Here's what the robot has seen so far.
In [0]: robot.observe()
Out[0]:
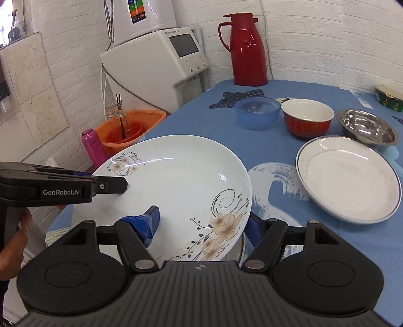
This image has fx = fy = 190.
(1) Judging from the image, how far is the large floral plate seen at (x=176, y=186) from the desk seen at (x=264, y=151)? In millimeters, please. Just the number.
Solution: 200
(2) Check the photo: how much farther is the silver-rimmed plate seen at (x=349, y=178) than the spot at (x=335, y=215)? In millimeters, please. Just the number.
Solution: 53
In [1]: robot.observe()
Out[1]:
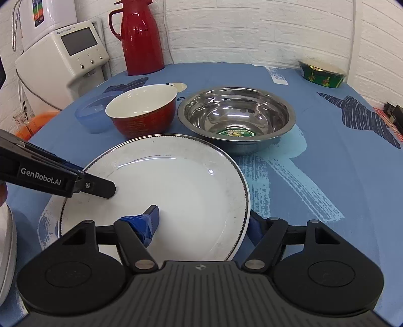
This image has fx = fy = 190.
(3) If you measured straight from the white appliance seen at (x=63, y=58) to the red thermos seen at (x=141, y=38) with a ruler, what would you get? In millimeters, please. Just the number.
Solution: 288
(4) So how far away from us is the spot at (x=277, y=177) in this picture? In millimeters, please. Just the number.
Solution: 195
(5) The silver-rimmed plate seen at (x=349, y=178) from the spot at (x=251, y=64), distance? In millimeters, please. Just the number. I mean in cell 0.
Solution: 560
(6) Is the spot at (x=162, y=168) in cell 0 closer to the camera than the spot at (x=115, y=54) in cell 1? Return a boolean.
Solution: True
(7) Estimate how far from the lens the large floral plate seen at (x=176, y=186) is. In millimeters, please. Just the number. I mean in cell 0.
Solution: 175
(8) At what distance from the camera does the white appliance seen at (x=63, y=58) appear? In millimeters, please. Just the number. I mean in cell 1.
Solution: 437
